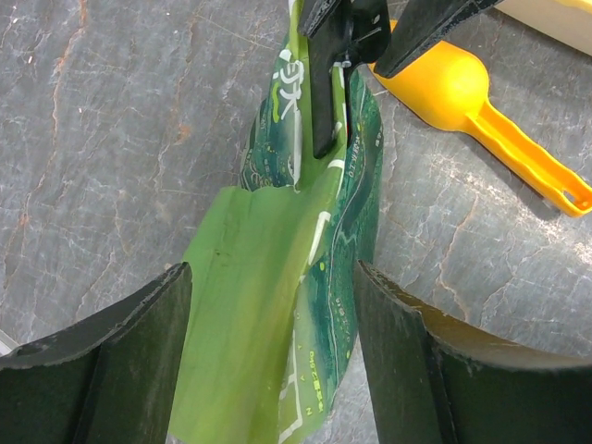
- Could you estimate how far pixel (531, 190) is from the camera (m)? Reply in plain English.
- Pixel (531, 190) sits about 0.344 m away.
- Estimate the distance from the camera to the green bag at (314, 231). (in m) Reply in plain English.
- Around 0.168 m.
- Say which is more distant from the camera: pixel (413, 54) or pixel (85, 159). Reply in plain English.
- Pixel (85, 159) is farther.
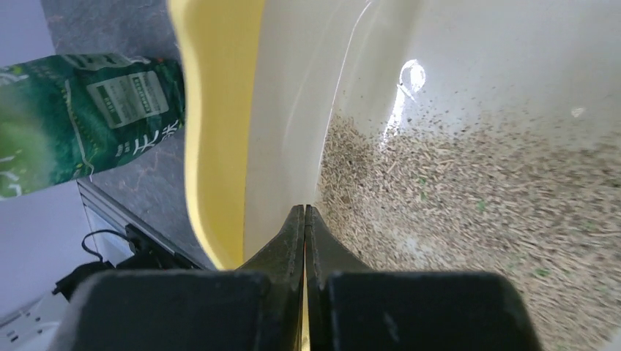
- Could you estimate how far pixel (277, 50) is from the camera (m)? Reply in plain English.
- Pixel (277, 50) sits about 0.276 m away.
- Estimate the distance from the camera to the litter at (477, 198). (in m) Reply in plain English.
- Around 0.222 m.
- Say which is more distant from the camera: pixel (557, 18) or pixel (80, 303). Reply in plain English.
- Pixel (557, 18) is farther.
